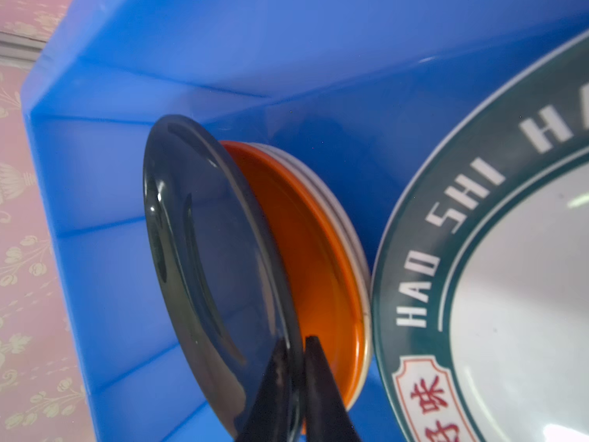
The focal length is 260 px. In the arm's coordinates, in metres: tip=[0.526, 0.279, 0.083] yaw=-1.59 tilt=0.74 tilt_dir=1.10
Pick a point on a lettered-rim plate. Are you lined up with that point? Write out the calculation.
Lettered-rim plate: at (526, 257)
Where the gripper would land if lowered vertically: (327, 320)
Error right in the picture ≈ 0.061 m
Error up in the picture ≈ 0.035 m
Picture right, in the arm's axes = (cos(yaw), sin(yaw)) = (cos(-1.59), sin(-1.59)) = (-0.019, -1.000)
Picture up, in the arm's axes = (-sin(yaw), cos(yaw)) = (1.000, -0.019)
Move = error right × picture right + error up × picture up = 0.061 × (-0.019, -1.000) + 0.035 × (1.000, -0.019) = (0.034, -0.062) m
Target = tip + move = (0.526, 0.279) + (0.034, -0.062) = (0.560, 0.217) m
Distance to move = √(0.034² + (-0.062)²) = 0.071 m
Lined up (within 0.02 m)? 0.071 ≥ 0.02, so no
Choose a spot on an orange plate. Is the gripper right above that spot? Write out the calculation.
Orange plate: at (315, 249)
Where the gripper would land if lowered vertically: (327, 320)
Error right in the picture ≈ -0.006 m
Error up in the picture ≈ 0.028 m
Picture right, in the arm's axes = (cos(yaw), sin(yaw)) = (cos(-1.59), sin(-1.59)) = (-0.019, -1.000)
Picture up, in the arm's axes = (-sin(yaw), cos(yaw)) = (1.000, -0.019)
Move = error right × picture right + error up × picture up = -0.006 × (-0.019, -1.000) + 0.028 × (1.000, -0.019) = (0.028, 0.005) m
Target = tip + move = (0.526, 0.279) + (0.028, 0.005) = (0.554, 0.284) m
Distance to move = √(0.028² + 0.005²) = 0.028 m
Lined up (within 0.02 m)? 0.028 ≥ 0.02, so no
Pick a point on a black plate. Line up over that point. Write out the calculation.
Black plate: at (201, 257)
Where the gripper would land if lowered vertically: (327, 320)
Error right in the picture ≈ -0.070 m
Error up in the picture ≈ 0.014 m
Picture right, in the arm's axes = (cos(yaw), sin(yaw)) = (cos(-1.59), sin(-1.59)) = (-0.019, -1.000)
Picture up, in the arm's axes = (-sin(yaw), cos(yaw)) = (1.000, -0.019)
Move = error right × picture right + error up × picture up = -0.070 × (-0.019, -1.000) + 0.014 × (1.000, -0.019) = (0.015, 0.070) m
Target = tip + move = (0.526, 0.279) + (0.015, 0.070) = (0.541, 0.349) m
Distance to move = √(0.015² + 0.070²) = 0.072 m
Lined up already (within 0.02 m)? 0.072 ≥ 0.02, so no
